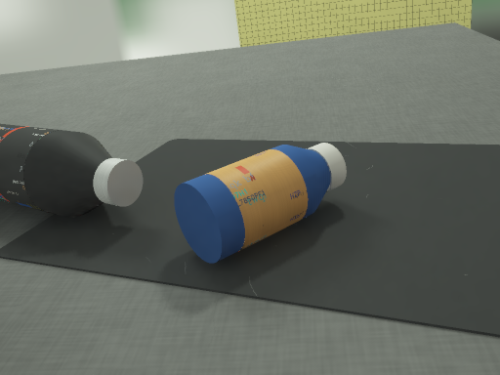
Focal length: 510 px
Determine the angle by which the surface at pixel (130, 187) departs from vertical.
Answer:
roughly 0 degrees
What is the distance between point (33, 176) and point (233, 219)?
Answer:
roughly 5.9 inches
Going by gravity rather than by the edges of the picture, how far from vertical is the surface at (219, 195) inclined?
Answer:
roughly 51 degrees
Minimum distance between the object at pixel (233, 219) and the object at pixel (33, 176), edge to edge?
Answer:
roughly 2.0 inches
